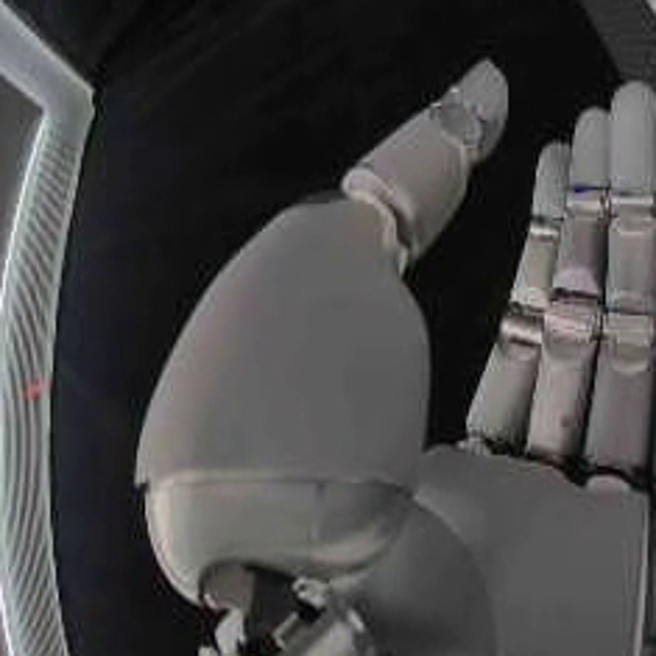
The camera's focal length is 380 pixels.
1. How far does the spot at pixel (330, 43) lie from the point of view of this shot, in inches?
35.7
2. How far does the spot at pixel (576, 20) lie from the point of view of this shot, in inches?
22.9
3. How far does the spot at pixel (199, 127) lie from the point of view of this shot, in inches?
44.7
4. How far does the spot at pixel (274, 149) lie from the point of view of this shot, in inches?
37.4
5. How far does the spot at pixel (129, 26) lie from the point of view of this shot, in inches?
55.0
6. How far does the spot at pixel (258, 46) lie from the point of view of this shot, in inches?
41.5
